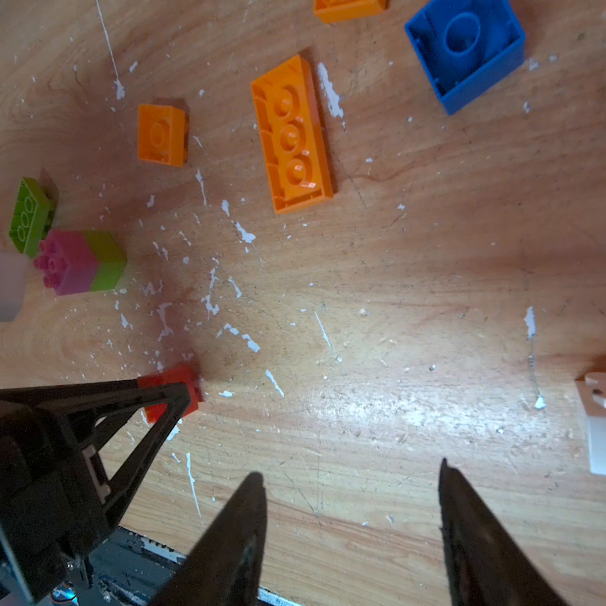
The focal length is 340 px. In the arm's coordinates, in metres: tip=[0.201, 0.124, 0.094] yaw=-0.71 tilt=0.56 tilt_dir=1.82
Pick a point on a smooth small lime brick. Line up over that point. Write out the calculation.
Smooth small lime brick: at (108, 253)
Where the gripper would land: (432, 380)
Offset right in the picture ≈ -0.248 m
Offset up in the picture ≈ 0.052 m
Picture right, in the arm's axes = (cos(yaw), sin(yaw)) = (cos(-0.71), sin(-0.71)) = (0.758, -0.652)
Picture up, in the arm's axes = (-sin(yaw), cos(yaw)) = (0.652, 0.758)
Move = offset right × picture right + offset up × picture up = -0.248 × (0.758, -0.652) + 0.052 × (0.652, 0.758) = (-0.154, 0.201) m
New position = tip + move = (0.201, 0.124) + (-0.154, 0.201) = (0.047, 0.325) m
Distance to move = √((-0.154)² + 0.201²) = 0.253 m
Already lined up (within 0.02 m)? 0.253 ≥ 0.02, so no
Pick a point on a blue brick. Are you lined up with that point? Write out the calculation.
Blue brick: at (465, 34)
Where the gripper would land: (432, 380)
Offset right in the picture ≈ 0.011 m
Offset up in the picture ≈ 0.136 m
Picture right, in the arm's axes = (cos(yaw), sin(yaw)) = (cos(-0.71), sin(-0.71)) = (0.758, -0.652)
Picture up, in the arm's axes = (-sin(yaw), cos(yaw)) = (0.652, 0.758)
Move = offset right × picture right + offset up × picture up = 0.011 × (0.758, -0.652) + 0.136 × (0.652, 0.758) = (0.097, 0.096) m
New position = tip + move = (0.201, 0.124) + (0.097, 0.096) = (0.298, 0.220) m
Distance to move = √(0.097² + 0.096²) = 0.136 m
Lined up (within 0.02 m)? 0.136 ≥ 0.02, so no
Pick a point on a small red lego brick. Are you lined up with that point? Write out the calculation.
Small red lego brick: at (176, 375)
Where the gripper would land: (432, 380)
Offset right in the picture ≈ -0.179 m
Offset up in the picture ≈ -0.027 m
Picture right, in the arm's axes = (cos(yaw), sin(yaw)) = (cos(-0.71), sin(-0.71)) = (0.758, -0.652)
Picture up, in the arm's axes = (-sin(yaw), cos(yaw)) = (0.652, 0.758)
Move = offset right × picture right + offset up × picture up = -0.179 × (0.758, -0.652) + (-0.027) × (0.652, 0.758) = (-0.153, 0.096) m
New position = tip + move = (0.201, 0.124) + (-0.153, 0.096) = (0.048, 0.220) m
Distance to move = √((-0.153)² + 0.096²) = 0.181 m
Lined up (within 0.02 m)? 0.181 ≥ 0.02, so no
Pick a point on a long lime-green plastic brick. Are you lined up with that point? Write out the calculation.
Long lime-green plastic brick: at (31, 221)
Where the gripper would land: (432, 380)
Offset right in the picture ≈ -0.361 m
Offset up in the picture ≈ 0.076 m
Picture right, in the arm's axes = (cos(yaw), sin(yaw)) = (cos(-0.71), sin(-0.71)) = (0.758, -0.652)
Picture up, in the arm's axes = (-sin(yaw), cos(yaw)) = (0.652, 0.758)
Move = offset right × picture right + offset up × picture up = -0.361 × (0.758, -0.652) + 0.076 × (0.652, 0.758) = (-0.224, 0.293) m
New position = tip + move = (0.201, 0.124) + (-0.224, 0.293) = (-0.023, 0.417) m
Distance to move = √((-0.224)² + 0.293²) = 0.369 m
Lined up (within 0.02 m)? 0.369 ≥ 0.02, so no
